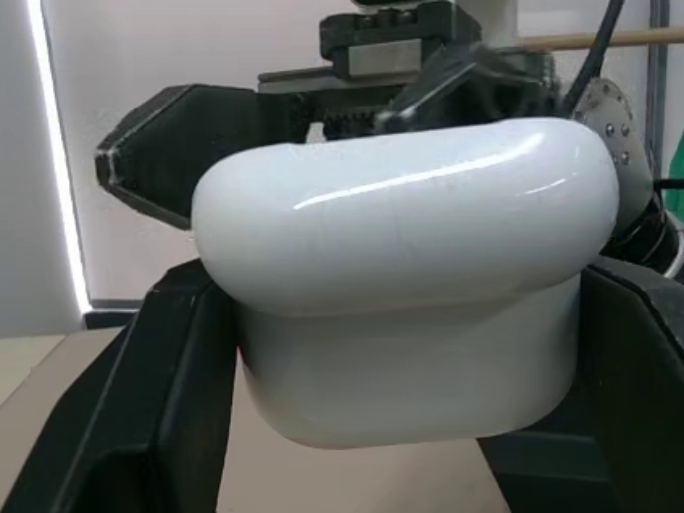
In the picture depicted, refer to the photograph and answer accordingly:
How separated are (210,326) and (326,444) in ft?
0.096

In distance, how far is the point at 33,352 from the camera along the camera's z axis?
0.709 metres

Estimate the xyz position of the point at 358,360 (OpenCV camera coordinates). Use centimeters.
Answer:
(0.2, 1.5, 9.1)

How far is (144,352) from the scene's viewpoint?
7.1 cm

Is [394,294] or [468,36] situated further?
[468,36]

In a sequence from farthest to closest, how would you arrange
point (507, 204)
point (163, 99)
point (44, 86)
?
point (44, 86), point (163, 99), point (507, 204)

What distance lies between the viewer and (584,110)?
0.244 m

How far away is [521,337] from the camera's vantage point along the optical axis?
0.089m

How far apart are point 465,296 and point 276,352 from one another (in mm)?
28

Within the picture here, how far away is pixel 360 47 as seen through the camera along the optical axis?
164mm

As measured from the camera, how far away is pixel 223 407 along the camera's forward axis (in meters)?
0.085

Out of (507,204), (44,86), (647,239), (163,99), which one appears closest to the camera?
(507,204)

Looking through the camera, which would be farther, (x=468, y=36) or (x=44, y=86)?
(x=44, y=86)

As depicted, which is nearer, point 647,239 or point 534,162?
point 534,162

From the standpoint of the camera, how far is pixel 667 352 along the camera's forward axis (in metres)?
0.069

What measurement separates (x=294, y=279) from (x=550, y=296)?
0.036 metres

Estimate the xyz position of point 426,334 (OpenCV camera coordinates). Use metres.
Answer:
(0.012, 0.011, 0.089)

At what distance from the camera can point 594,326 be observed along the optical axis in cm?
8.9

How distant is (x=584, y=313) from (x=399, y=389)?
0.096 feet

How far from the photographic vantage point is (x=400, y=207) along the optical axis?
0.074 meters

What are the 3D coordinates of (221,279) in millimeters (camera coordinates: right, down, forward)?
(-15, 3, 79)
